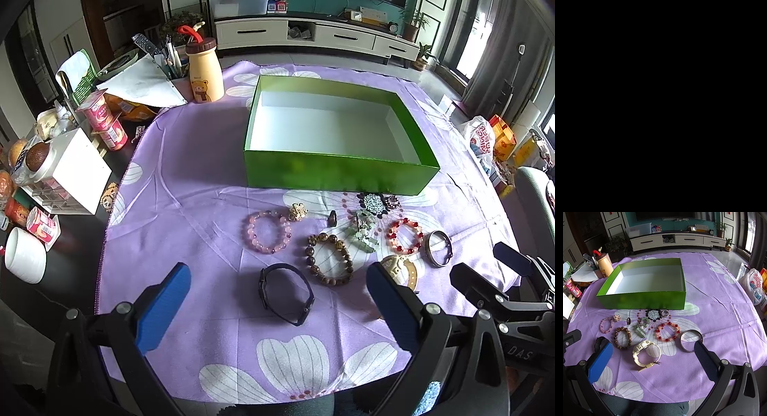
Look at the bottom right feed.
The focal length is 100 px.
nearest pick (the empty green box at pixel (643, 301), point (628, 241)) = empty green box at pixel (643, 301)
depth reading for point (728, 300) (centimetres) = 30
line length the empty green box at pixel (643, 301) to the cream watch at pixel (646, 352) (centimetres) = 14
